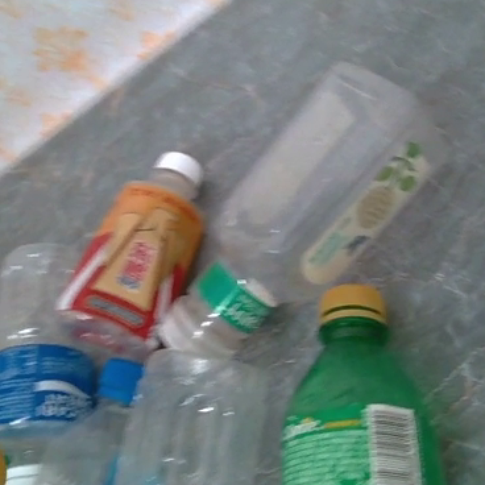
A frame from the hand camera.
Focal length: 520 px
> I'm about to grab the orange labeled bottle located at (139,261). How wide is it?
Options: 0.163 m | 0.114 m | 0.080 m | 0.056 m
0.056 m
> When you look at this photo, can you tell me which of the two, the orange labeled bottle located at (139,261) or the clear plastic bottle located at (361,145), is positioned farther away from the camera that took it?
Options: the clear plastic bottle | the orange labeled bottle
the orange labeled bottle
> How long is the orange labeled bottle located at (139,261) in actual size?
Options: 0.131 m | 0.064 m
0.131 m
